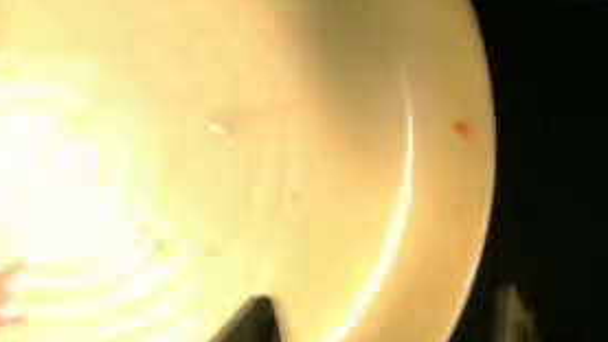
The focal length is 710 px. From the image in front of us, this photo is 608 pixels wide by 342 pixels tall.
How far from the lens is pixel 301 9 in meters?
0.152

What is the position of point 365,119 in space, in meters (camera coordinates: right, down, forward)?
(0.014, -0.012, 0.159)

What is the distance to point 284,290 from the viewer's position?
17.3cm

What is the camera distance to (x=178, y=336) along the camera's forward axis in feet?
0.582

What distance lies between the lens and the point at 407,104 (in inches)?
6.19

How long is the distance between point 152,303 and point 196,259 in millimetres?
15

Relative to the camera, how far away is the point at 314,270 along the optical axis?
17.2 centimetres

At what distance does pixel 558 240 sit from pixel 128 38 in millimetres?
113

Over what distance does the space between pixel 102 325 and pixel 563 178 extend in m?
0.115

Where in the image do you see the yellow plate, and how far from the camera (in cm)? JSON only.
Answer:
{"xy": [29, 112], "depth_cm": 16.0}

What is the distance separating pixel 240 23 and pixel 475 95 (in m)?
0.054

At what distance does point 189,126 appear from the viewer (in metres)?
0.161

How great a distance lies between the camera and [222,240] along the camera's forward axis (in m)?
0.170

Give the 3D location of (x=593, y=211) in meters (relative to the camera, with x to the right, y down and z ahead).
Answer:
(0.072, 0.010, 0.174)

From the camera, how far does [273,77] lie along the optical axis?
6.18 inches
